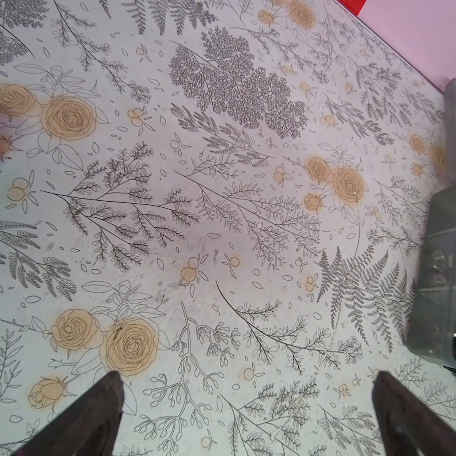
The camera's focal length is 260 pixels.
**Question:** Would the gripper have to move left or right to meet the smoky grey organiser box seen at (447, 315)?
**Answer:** right

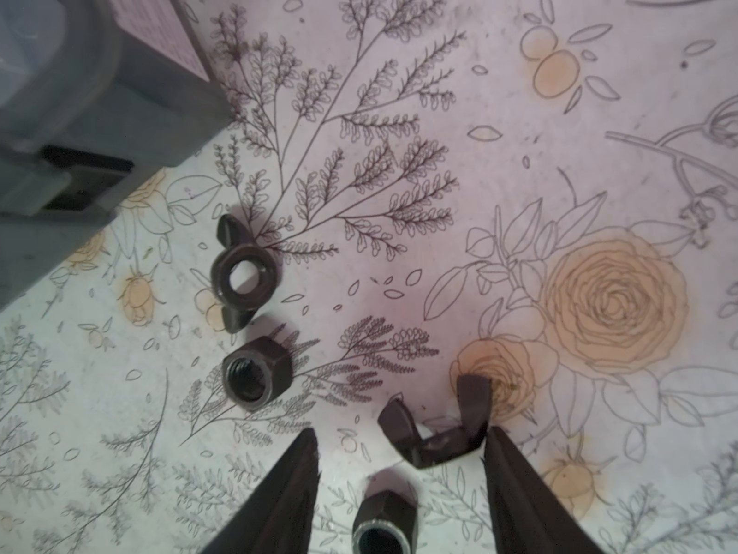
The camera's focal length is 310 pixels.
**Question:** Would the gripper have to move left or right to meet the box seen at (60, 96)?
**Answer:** left

